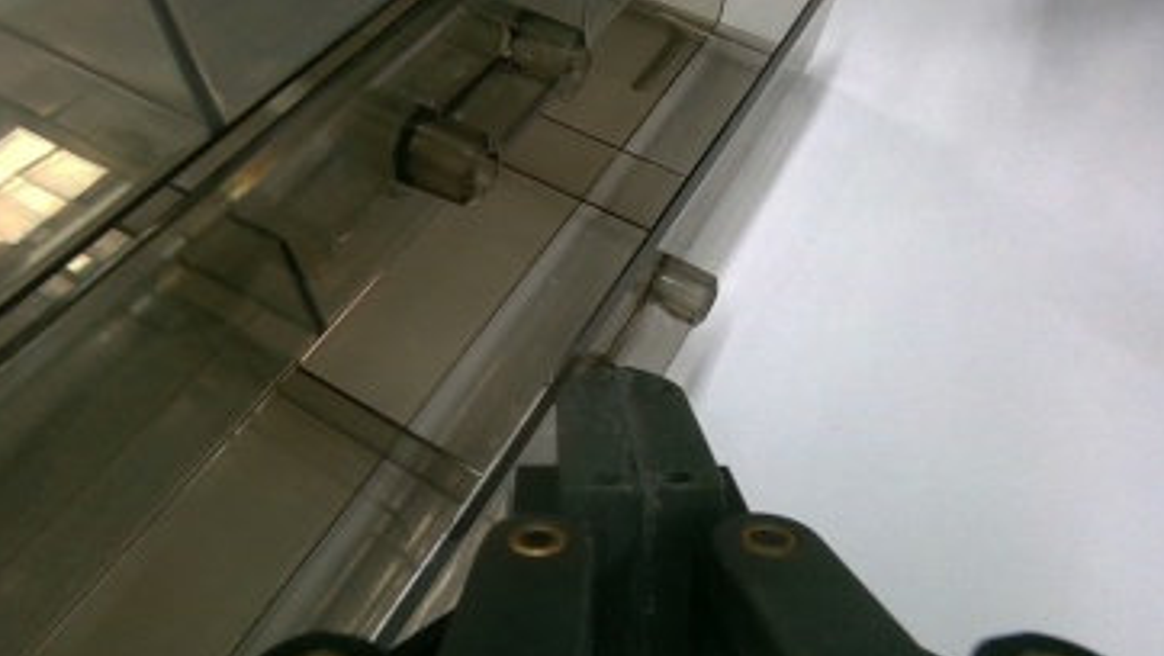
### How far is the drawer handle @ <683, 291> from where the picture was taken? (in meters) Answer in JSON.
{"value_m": 0.117}

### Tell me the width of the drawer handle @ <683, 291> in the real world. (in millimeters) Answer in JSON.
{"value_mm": 11}

